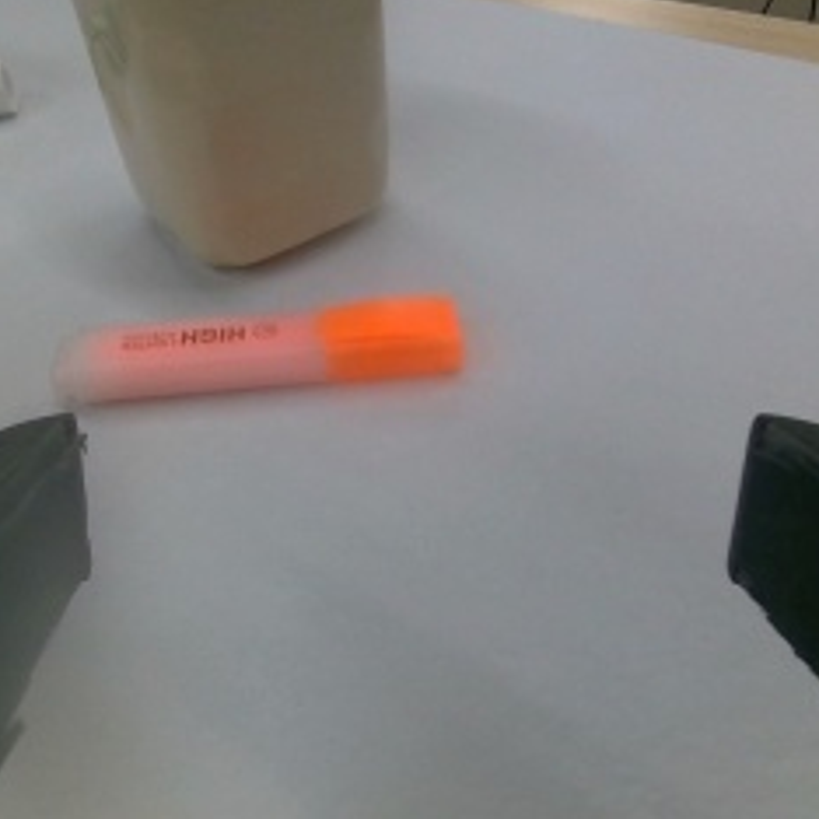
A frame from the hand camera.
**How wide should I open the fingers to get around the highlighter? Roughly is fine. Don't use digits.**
two centimetres

